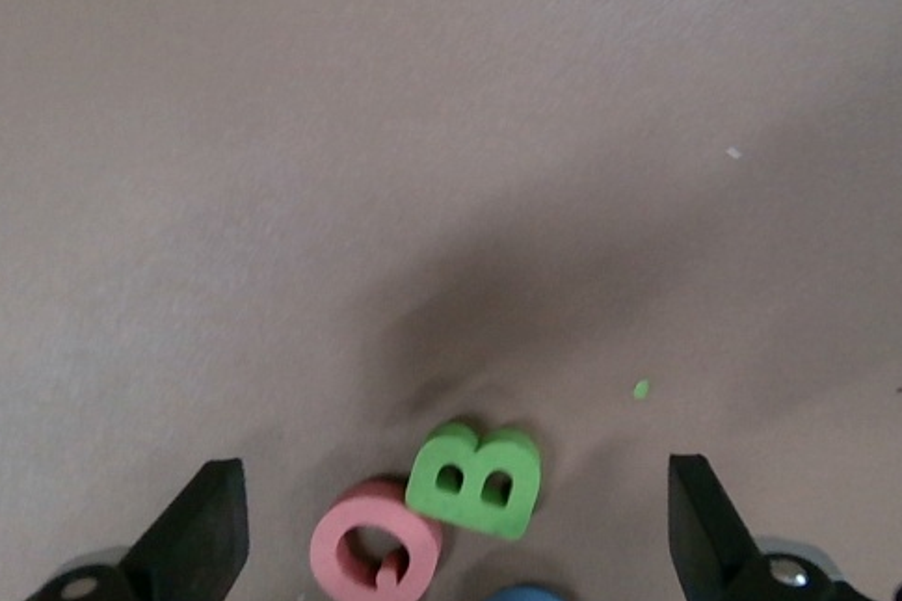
The pink letter: nearer than 30 mm to the end effector's fingertips? (yes/no) Answer: no
